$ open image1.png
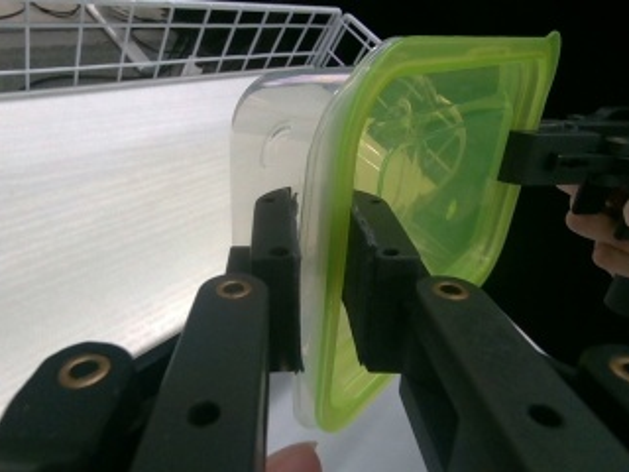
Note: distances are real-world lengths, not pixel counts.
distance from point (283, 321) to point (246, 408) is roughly 3 centimeters
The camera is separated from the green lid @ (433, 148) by 17 centimeters.
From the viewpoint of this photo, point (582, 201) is 24 centimeters away.
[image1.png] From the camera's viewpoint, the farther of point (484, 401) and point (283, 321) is point (283, 321).
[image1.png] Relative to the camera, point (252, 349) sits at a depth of 6 centimeters.
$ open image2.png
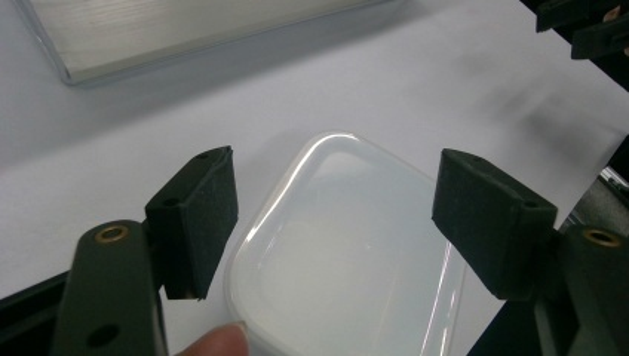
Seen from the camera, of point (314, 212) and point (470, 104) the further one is point (470, 104).
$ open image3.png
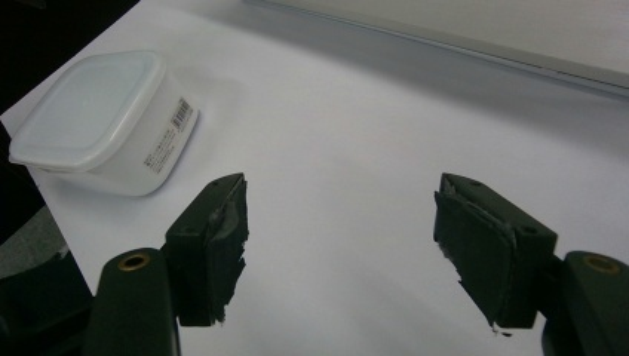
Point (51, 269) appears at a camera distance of 35 centimeters.
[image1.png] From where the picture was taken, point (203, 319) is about 7 centimeters away.
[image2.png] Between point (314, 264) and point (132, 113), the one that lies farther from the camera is point (132, 113).
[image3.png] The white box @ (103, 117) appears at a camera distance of 23 centimeters.
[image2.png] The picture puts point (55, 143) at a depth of 20 centimeters.
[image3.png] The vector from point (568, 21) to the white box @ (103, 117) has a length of 32 centimeters.
